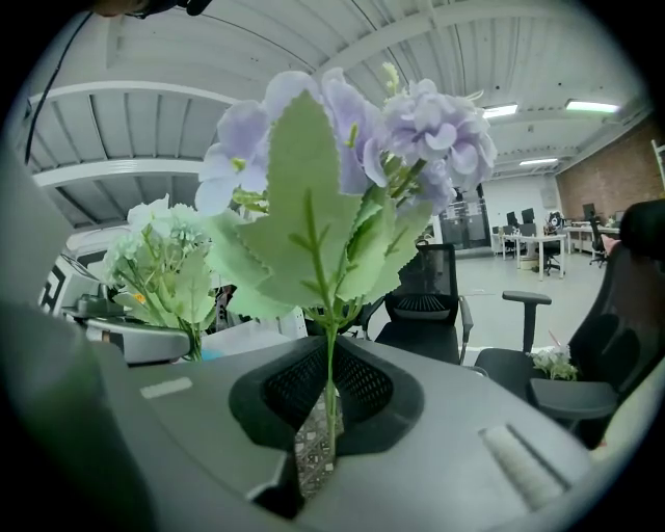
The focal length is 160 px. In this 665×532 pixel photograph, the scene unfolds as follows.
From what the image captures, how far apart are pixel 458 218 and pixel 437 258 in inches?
152.36

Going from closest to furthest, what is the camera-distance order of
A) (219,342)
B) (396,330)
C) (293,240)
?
(293,240)
(219,342)
(396,330)

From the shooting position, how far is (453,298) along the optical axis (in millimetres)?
803

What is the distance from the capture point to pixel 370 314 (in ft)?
2.896

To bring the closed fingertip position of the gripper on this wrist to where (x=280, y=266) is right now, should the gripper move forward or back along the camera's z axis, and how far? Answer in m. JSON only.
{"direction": "back", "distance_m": 0.027}

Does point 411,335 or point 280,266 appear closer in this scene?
point 280,266

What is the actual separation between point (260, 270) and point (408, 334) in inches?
41.18

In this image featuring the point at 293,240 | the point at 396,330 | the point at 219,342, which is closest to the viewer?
the point at 293,240

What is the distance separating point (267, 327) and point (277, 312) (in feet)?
3.404

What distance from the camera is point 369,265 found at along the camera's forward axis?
9.2 cm

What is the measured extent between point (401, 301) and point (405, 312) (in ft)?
0.267

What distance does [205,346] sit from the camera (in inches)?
27.55

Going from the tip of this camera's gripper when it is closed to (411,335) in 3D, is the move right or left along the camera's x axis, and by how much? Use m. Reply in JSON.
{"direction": "right", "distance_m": 0.488}

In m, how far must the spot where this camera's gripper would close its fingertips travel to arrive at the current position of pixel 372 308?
0.910

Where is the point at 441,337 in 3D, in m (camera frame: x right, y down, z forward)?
(0.623, 0.437, 0.757)

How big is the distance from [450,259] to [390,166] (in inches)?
40.86

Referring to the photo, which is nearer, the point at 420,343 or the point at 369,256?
the point at 369,256

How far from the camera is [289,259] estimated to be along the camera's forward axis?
7.9 centimetres

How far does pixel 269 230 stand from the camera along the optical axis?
0.071 metres

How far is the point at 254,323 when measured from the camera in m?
1.038

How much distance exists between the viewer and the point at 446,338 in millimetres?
735

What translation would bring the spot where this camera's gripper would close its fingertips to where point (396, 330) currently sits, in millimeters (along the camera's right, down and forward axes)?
(423, 405, 847)

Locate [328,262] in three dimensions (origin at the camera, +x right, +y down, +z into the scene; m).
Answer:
(-0.003, 0.000, 0.083)

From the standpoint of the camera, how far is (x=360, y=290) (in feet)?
0.309

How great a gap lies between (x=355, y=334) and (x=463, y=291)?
2230mm

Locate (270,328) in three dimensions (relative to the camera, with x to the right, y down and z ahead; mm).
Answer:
(-409, 435, 935)

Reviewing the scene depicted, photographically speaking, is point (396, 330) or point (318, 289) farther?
point (396, 330)
